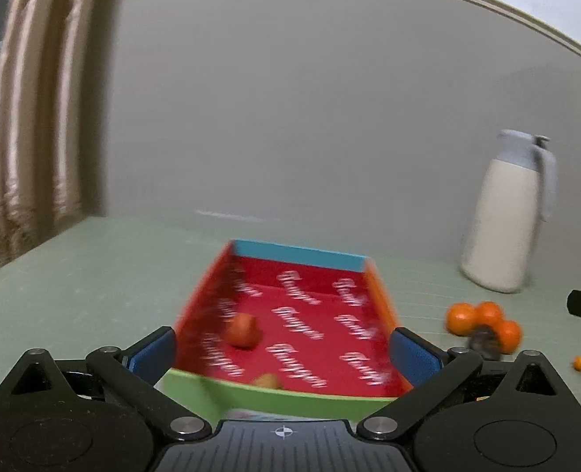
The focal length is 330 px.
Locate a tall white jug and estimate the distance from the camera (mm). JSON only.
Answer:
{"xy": [505, 215], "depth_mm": 433}

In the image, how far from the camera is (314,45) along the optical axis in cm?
50.4

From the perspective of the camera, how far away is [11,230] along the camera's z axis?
464 mm

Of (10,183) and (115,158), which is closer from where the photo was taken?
(10,183)

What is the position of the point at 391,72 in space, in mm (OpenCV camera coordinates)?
(177, -286, 505)

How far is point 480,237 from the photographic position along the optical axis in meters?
0.48

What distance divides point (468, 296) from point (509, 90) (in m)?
0.40

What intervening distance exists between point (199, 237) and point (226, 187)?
0.12m

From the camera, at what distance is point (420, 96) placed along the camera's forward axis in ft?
1.68

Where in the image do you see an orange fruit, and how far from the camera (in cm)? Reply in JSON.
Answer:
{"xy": [243, 331], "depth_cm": 26.6}

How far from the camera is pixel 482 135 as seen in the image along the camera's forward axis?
515mm

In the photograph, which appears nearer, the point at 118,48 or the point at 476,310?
the point at 476,310

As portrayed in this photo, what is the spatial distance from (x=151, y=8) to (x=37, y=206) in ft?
1.49

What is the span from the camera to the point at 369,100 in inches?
20.65

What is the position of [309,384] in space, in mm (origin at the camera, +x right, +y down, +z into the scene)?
(15, 119, 246)

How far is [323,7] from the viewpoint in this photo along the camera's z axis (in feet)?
1.57

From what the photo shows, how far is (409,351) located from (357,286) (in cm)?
27.2

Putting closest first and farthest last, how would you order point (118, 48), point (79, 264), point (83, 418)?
point (83, 418), point (79, 264), point (118, 48)

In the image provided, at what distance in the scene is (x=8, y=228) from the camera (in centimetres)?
46.5

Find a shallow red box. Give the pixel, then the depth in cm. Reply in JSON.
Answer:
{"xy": [307, 321], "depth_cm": 33.5}

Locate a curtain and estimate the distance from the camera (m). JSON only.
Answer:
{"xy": [42, 101], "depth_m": 0.466}
